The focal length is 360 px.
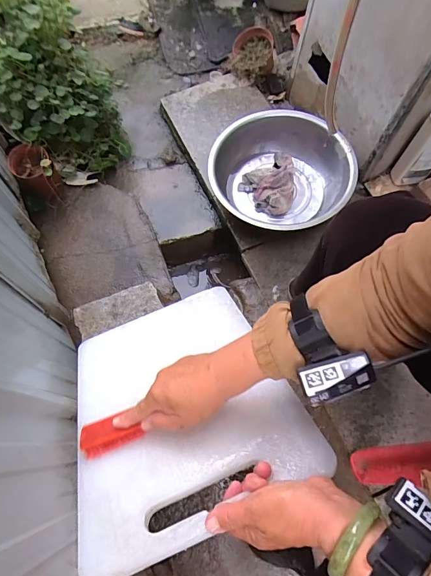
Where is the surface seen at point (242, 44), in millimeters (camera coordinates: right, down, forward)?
(82, -737, 1092)

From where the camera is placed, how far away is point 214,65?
119.6 cm

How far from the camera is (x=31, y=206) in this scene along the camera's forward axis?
2.971 feet

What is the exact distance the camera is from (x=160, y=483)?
16.30 inches

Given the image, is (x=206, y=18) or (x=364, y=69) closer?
(x=364, y=69)

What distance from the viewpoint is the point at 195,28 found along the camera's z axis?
3.924ft

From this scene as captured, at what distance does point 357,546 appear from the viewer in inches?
12.12

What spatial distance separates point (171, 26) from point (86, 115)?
589mm

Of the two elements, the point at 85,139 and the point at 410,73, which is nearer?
the point at 410,73

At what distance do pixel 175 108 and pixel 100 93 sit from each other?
0.731 ft

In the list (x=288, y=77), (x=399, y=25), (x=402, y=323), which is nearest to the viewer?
(x=402, y=323)

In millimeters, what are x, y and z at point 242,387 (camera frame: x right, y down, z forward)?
(30, 110, 403)

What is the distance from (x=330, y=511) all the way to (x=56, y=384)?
1.372ft

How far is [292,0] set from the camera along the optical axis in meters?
1.088

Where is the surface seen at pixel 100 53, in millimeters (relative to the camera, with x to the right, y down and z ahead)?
(-367, -745, 1131)

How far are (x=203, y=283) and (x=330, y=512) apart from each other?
0.771 m

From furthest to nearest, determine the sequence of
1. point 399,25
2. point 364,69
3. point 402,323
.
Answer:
point 364,69, point 399,25, point 402,323

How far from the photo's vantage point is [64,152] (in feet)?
3.217

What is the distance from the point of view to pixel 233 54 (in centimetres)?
109.8

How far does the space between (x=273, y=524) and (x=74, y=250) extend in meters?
0.765

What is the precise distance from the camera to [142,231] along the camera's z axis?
918mm

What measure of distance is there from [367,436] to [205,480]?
0.478 metres
